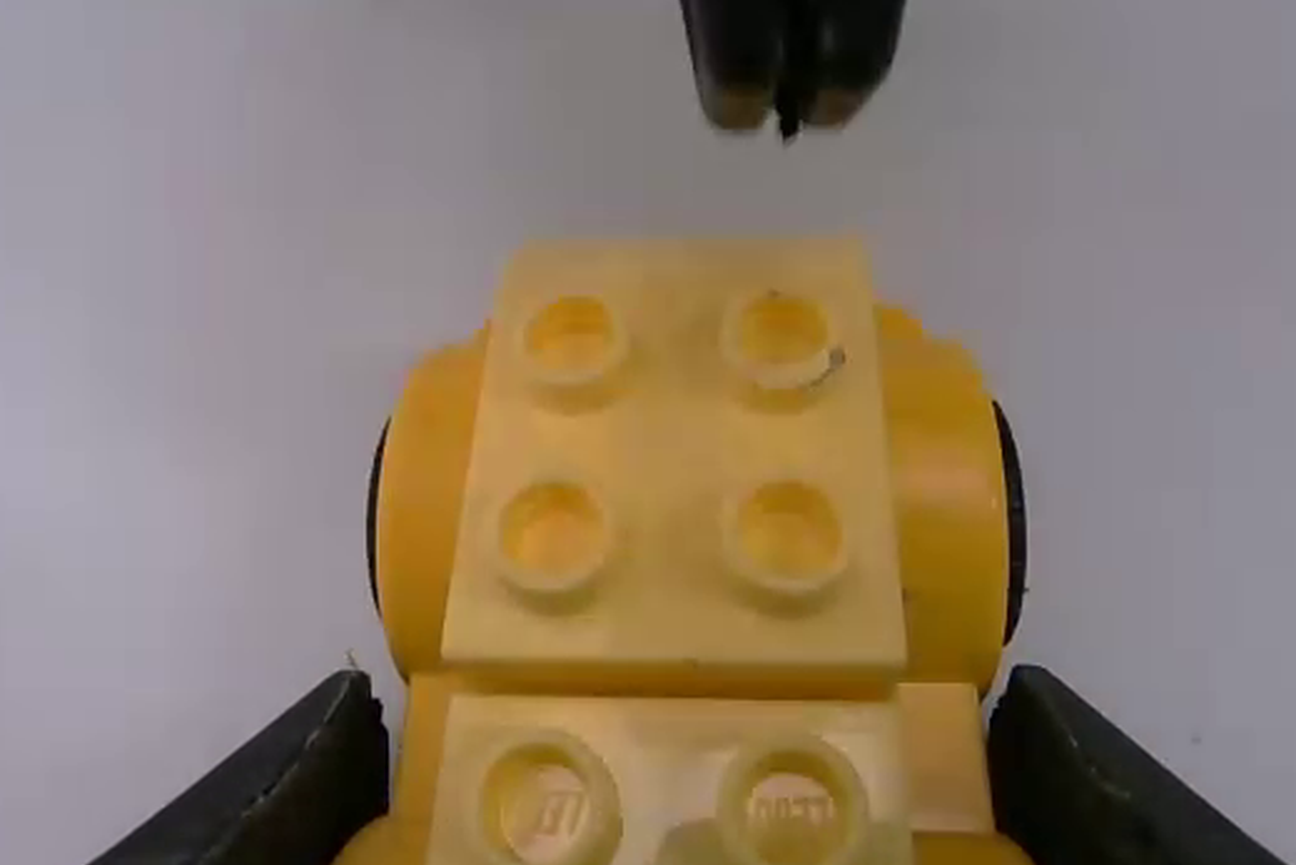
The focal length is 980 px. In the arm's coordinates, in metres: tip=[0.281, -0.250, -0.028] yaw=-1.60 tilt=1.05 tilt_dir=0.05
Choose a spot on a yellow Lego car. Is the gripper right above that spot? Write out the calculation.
Yellow Lego car: at (669, 609)
Spot straight below the gripper: (669, 731)
Offset right in the picture ≈ 0.005 m
Offset up in the picture ≈ -0.001 m
Picture right, in the arm's axes = (cos(yaw), sin(yaw)) = (cos(-1.60), sin(-1.60)) = (-0.029, -1.000)
Picture up, in the arm's axes = (-sin(yaw), cos(yaw)) = (1.000, -0.029)
Move = offset right · picture right + offset up · picture up = 0.005 · (-0.029, -1.000) + (-0.001) · (1.000, -0.029) = (-0.001, -0.005) m
Target = tip + move = (0.281, -0.250) + (-0.001, -0.005) = (0.280, -0.255) m
Length of the move = √((-0.001)² + (-0.005)²) = 0.005 m
Lined up (within 0.02 m)? 0.005 < 0.02, so yes
